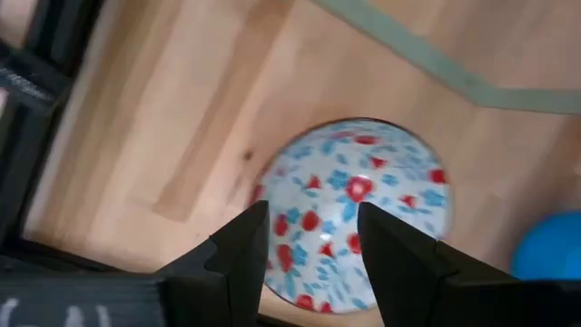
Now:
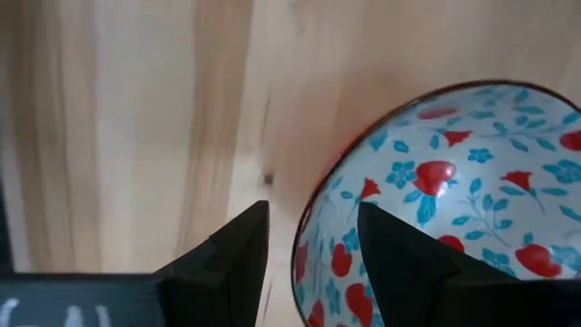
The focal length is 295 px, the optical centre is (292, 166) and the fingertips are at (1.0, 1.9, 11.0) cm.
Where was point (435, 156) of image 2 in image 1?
[362, 173]
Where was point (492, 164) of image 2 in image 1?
[395, 188]
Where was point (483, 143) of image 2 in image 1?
[392, 171]
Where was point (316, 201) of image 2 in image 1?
[269, 174]
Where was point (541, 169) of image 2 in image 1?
[419, 194]
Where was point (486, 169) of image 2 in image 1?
[391, 190]
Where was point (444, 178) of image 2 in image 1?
[366, 192]
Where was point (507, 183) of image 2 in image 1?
[401, 203]
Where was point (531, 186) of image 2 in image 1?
[413, 206]
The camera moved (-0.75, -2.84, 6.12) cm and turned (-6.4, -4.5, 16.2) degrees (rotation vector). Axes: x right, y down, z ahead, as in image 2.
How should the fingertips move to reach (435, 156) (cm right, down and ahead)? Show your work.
Match in image 1: (362, 173)
Lens distortion: small
Corrected for the turn = (362, 173) rotated by (6.4, 4.5, -16.2) degrees = (382, 116)
Parallax in x = 382 - 435 = -53 px
Pixels from centre = 382 - 292 = 90 px
Depth = (focal length * move right - pixels from centre * move ahead) / parallax = (295 * (-0.75) - 90 * 6.12) / (-53) = (-221.25 - 550.8) / (-53) = -772.05 / (-53) = 14.6 cm
Right of the camera = (x - centre x) * depth / focal length = (435 - 292) * 14.6 / 295 = 7.1 cm
Down from the camera = (y - centre y) * depth / focal length = (156 - 166) * 14.6 / 295 = -0.5 cm
Offset = (right, down, depth) - fingertips = (7.1, -0.5, 14.6) - (1.0, 1.9, 11.0) = (6.1, -2.4, 3.6) cm
Between the fingers? no
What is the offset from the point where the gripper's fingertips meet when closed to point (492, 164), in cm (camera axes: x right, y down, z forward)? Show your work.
Match in image 1: (395, 188)
Lens distortion: small
Corrected for the turn = (395, 188) rotated by (6.4, 4.5, -16.2) degrees = (419, 122)
Parallax in x = 419 - 492 = -73 px
Pixels from centre = 419 - 292 = 127 px
Depth = (focal length * move right - pixels from centre * move ahead) / parallax = (295 * (-0.75) - 127 * 6.12) / (-73) = (-221.25 - 777.24) / (-73) = -998.49 / (-73) = 13.7 cm
Right of the camera = (x - centre x) * depth / focal length = (492 - 292) * 13.7 / 295 = 9.3 cm
Down from the camera = (y - centre y) * depth / focal length = (164 - 166) * 13.7 / 295 = -0.1 cm
Offset = (right, down, depth) - fingertips = (9.3, -0.1, 13.7) - (1.0, 1.9, 11.0) = (8.3, -2.0, 2.7) cm
Between the fingers? no
